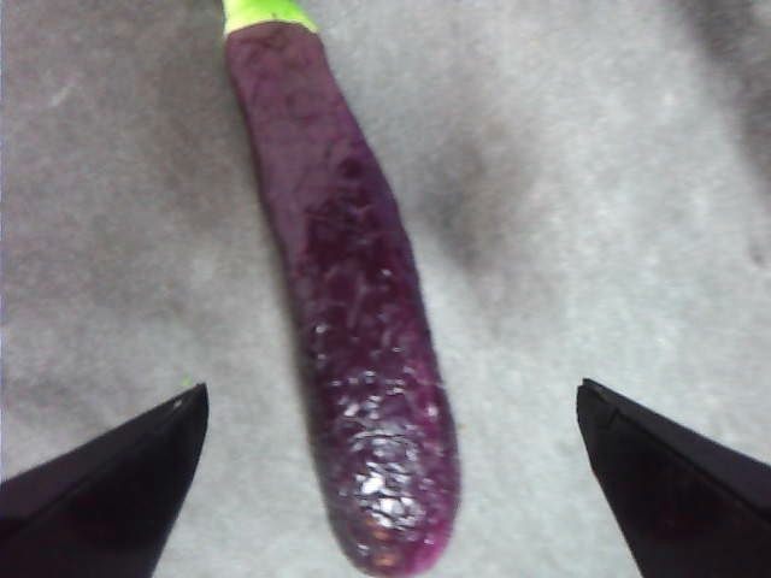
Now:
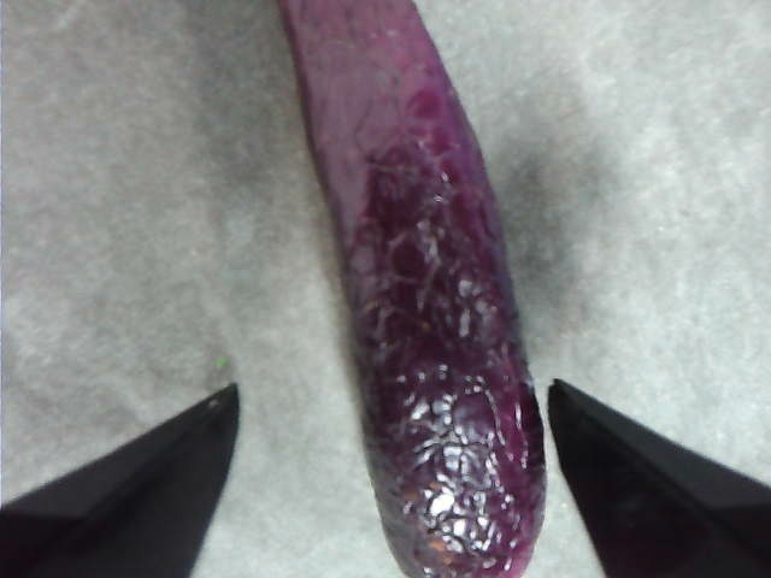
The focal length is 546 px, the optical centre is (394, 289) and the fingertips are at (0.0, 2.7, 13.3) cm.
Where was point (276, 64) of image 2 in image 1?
[233, 135]
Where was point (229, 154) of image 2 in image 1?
[194, 206]
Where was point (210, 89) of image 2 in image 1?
[179, 154]
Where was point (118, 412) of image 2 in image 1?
[96, 426]
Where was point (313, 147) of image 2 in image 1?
[264, 200]
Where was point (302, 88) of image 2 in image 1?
[255, 155]
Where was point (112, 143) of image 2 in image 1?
[95, 198]
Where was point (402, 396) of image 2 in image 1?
[337, 397]
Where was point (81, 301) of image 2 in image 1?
[65, 330]
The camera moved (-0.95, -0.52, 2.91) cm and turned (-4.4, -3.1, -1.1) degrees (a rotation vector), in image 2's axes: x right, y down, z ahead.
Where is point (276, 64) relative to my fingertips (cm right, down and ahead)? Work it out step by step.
Match in image 1: (233, 135)
Lens distortion: small
Without the rotation = (233, 135) rotated by (4.4, 3.1, 1.1) degrees = (264, 88)
Disparity in y = 88 - 64 = 24 px
Pixels from centre = 88 - 289 = -201 px
Depth = (focal length × move down - pixels from centre × move ahead) / disparity = (546 × (-0.52) - (-201) × 2.91) / 24 = (-283.92 - (-584.91)) / 24 = 300.99 / 24 = 12.5 cm
Right of the camera = (x - centre x) × depth / focal length = (276 - 394) × 12.5 / 546 = -2.7 cm
Down from the camera = (y - centre y) × depth / focal length = (64 - 289) × 12.5 / 546 = -5.2 cm
Offset = (right, down, depth) - fingertips = (-2.7, -5.2, 12.5) - (0.0, 2.7, 13.3) = (-2.7, -7.9, -0.8) cm
Between the fingers? no
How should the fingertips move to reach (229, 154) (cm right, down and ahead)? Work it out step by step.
Match in image 1: (194, 206)
Lens distortion: small
Without the rotation = (194, 206) rotated by (4.4, 3.1, 1.1) degrees = (226, 161)
Disparity in y = 161 - 154 = 7 px, too small to triangulate
Depth by eye ≈ 13.6 cm
Right of the camera = (x - centre x) × depth / focal length = (229 - 394) × 13.6 / 546 = -4.1 cm
Down from the camera = (y - centre y) × depth / focal length = (154 - 289) × 13.6 / 546 = -3.4 cm
Offset = (right, down, depth) - fingertips = (-4.1, -3.4, 13.6) - (0.0, 2.7, 13.3) = (-4.1, -6.1, 0.3) cm
Between the fingers? no
